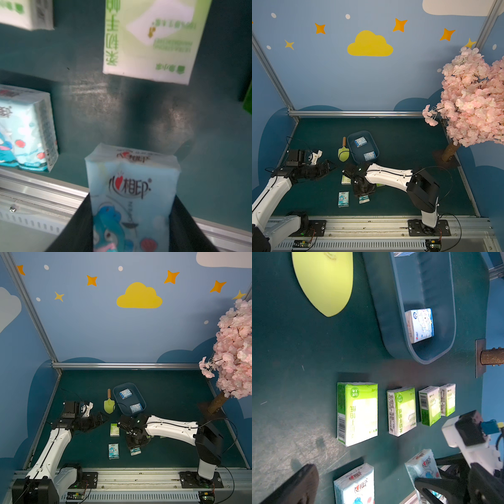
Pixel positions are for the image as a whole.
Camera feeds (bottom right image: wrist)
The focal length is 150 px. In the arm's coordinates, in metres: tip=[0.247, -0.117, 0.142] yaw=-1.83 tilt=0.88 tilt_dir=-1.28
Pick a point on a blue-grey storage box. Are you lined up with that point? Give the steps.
Blue-grey storage box: at (449, 290)
Spot straight below the gripper: (315, 417)
Gap right in the picture ≈ 0.214 m
Gap up in the picture ≈ 0.190 m
Picture right, in the arm's axes = (cos(yaw), sin(yaw)) = (cos(-1.83), sin(-1.83)) = (-0.256, -0.967)
Picture up, in the arm's axes = (-sin(yaw), cos(yaw)) = (0.967, -0.256)
Move = gap right × picture right + gap up × picture up = 0.214 × (-0.256, -0.967) + 0.190 × (0.967, -0.256) = (0.129, -0.256) m
Target = tip + move = (0.247, -0.117) + (0.129, -0.256) = (0.376, -0.373) m
Length of the move = √(0.129² + (-0.256)²) = 0.287 m
Lined up (within 0.02 m)? 0.287 ≥ 0.02, so no
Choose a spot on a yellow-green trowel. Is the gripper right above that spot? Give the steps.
Yellow-green trowel: at (324, 271)
Spot straight below the gripper: (315, 417)
Gap right in the picture ≈ 0.011 m
Gap up in the picture ≈ 0.162 m
Picture right, in the arm's axes = (cos(yaw), sin(yaw)) = (cos(-1.83), sin(-1.83)) = (-0.256, -0.967)
Picture up, in the arm's axes = (-sin(yaw), cos(yaw)) = (0.967, -0.256)
Move = gap right × picture right + gap up × picture up = 0.011 × (-0.256, -0.967) + 0.162 × (0.967, -0.256) = (0.154, -0.052) m
Target = tip + move = (0.247, -0.117) + (0.154, -0.052) = (0.401, -0.169) m
Length of the move = √(0.154² + (-0.052)²) = 0.163 m
Lined up (within 0.02 m)? 0.163 ≥ 0.02, so no
